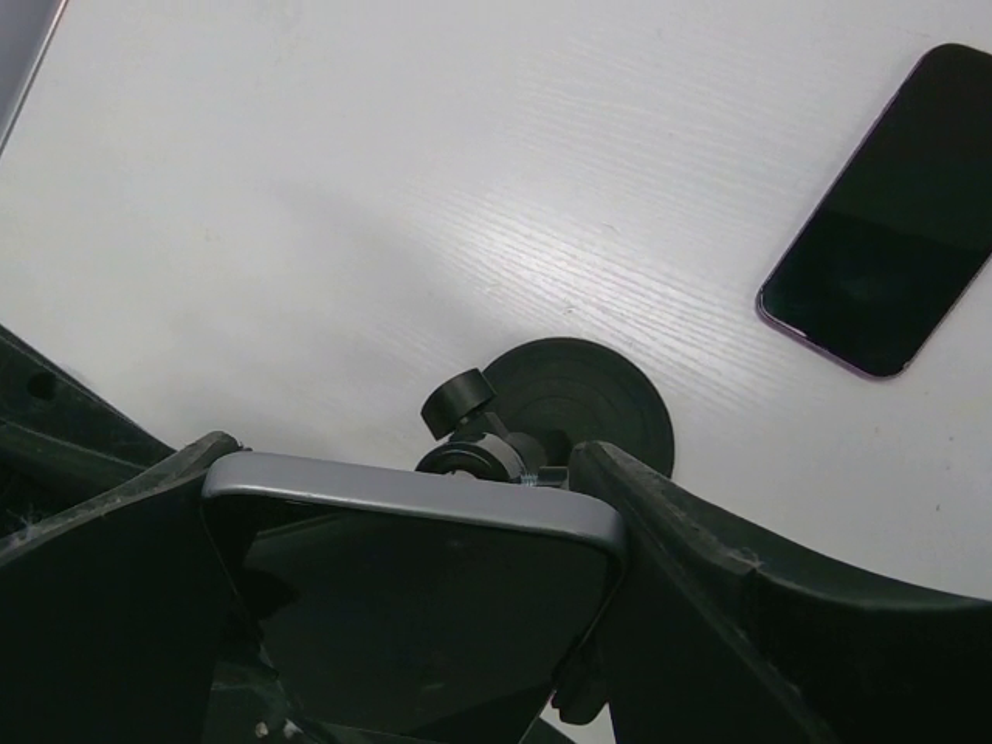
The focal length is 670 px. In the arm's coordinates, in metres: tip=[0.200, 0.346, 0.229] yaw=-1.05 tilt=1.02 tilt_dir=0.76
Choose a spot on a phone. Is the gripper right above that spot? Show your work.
Phone: pixel (977, 130)
Going straight down, the gripper lands at: (411, 450)
Error right in the image ~ 0.185 m
Error up in the image ~ 0.138 m
Image right, in the arm's axes = (cos(yaw), sin(yaw)) = (cos(-1.05), sin(-1.05)) = (0.498, -0.867)
Image up, in the arm's axes = (-sin(yaw), cos(yaw)) = (0.867, 0.498)
Move = error right * image right + error up * image up = 0.185 * (0.498, -0.867) + 0.138 * (0.867, 0.498) = (0.212, -0.092) m
New position = tip + move = (0.200, 0.346) + (0.212, -0.092) = (0.412, 0.254) m
Distance to move = sqrt(0.212**2 + (-0.092)**2) = 0.231 m
Lined up (within 0.02 m)? 0.231 >= 0.02, so no
